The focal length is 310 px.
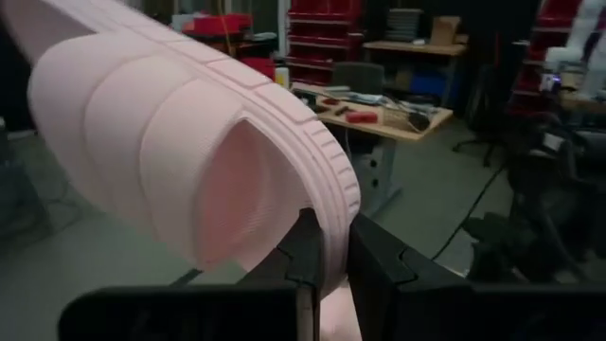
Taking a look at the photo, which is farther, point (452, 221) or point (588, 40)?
point (452, 221)

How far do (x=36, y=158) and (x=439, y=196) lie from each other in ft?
13.306

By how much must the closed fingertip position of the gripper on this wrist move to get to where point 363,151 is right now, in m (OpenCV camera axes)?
(0.480, -0.204, 2.482)

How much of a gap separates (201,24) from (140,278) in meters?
2.241

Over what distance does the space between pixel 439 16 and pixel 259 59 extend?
2.072 metres

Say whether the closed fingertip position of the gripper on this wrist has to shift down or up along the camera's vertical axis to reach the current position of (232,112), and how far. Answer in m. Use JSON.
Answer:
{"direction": "up", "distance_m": 0.039}

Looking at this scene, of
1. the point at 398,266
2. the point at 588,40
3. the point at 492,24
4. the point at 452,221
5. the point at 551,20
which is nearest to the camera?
the point at 398,266

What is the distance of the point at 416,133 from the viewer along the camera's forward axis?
6.465 feet

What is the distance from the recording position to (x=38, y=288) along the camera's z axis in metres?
1.762

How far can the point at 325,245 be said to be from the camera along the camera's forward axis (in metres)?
0.089

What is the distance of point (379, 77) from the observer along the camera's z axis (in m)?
2.589

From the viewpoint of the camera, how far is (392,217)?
2.478m

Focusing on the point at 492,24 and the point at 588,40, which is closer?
the point at 588,40

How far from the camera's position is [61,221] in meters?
2.309

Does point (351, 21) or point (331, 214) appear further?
point (351, 21)

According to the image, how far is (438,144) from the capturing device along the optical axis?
12.532 feet

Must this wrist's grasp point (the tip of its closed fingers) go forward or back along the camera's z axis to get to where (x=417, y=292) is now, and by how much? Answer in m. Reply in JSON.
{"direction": "back", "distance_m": 0.057}

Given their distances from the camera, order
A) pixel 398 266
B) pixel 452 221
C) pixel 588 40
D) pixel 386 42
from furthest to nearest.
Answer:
pixel 386 42 > pixel 452 221 > pixel 588 40 > pixel 398 266

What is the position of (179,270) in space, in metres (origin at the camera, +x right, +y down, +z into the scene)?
(-0.789, 0.612, 1.917)

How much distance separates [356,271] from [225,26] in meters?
3.189

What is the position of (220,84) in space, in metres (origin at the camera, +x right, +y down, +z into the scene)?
(-0.029, -0.030, 0.105)

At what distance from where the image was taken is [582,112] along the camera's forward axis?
1665 mm

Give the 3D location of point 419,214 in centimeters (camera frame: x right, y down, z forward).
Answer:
(94.7, 34.2, 252.0)

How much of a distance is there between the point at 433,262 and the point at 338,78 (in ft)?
9.215

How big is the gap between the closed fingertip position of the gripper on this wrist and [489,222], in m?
0.393

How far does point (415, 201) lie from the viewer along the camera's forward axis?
105.91 inches
